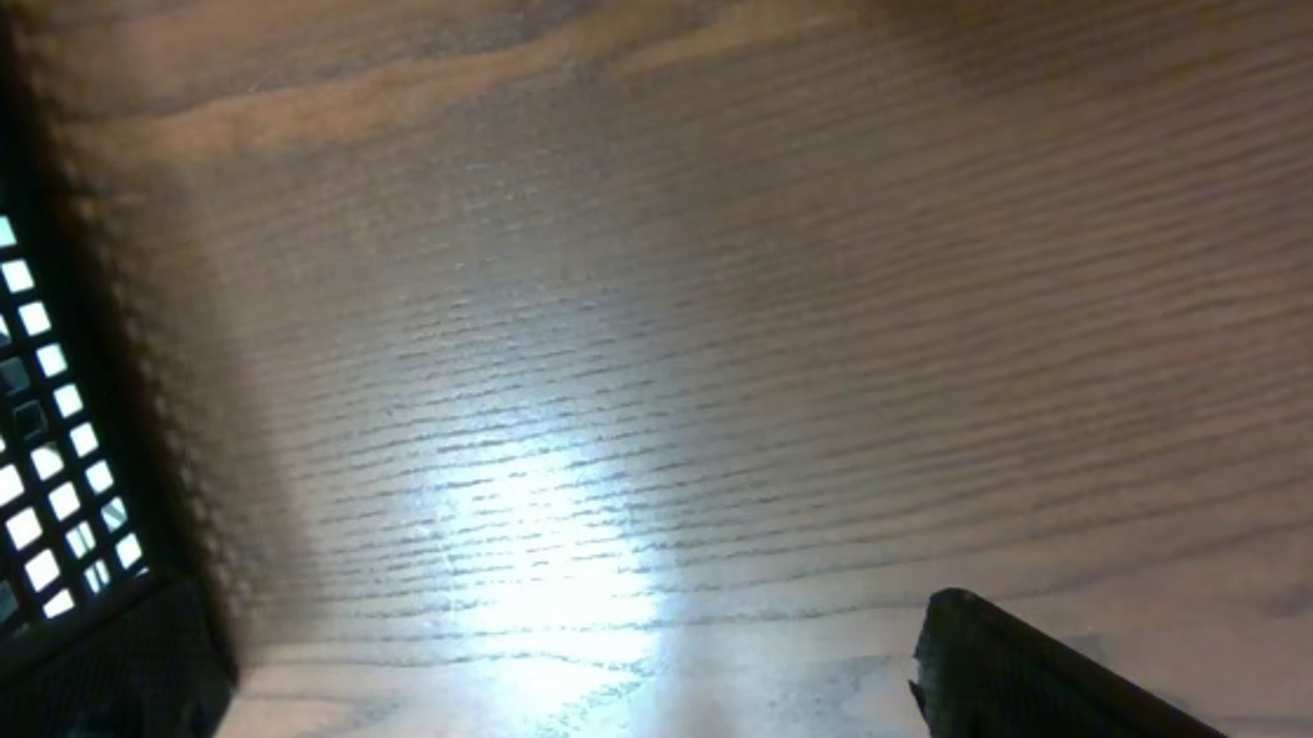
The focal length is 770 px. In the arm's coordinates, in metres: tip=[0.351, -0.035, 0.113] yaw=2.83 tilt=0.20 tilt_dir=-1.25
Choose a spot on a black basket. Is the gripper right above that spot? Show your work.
Black basket: at (5, 602)
Spot straight below the gripper: (609, 366)
Offset right in the picture ≈ -0.141 m
Offset up in the picture ≈ -0.046 m
Picture right, in the arm's axes = (cos(yaw), sin(yaw)) = (cos(2.83), sin(2.83)) = (-0.952, 0.307)
Picture up, in the arm's axes = (-sin(yaw), cos(yaw)) = (-0.307, -0.952)
Move = offset right * picture right + offset up * picture up = -0.141 * (-0.952, 0.307) + (-0.046) * (-0.307, -0.952) = (0.148, 0.001) m
Target = tip + move = (0.351, -0.035) + (0.148, 0.001) = (0.499, -0.034) m
Distance to move = sqrt(0.148^2 + 0.001^2) = 0.148 m
Lined up (within 0.02 m)? 0.148 >= 0.02, so no
